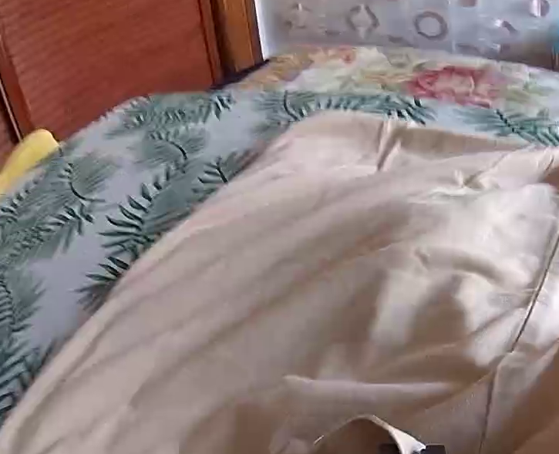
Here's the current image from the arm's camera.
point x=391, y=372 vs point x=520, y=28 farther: Point x=520, y=28
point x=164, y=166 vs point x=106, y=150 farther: Point x=106, y=150
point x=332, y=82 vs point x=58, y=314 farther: Point x=332, y=82
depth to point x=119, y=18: 1104 millimetres
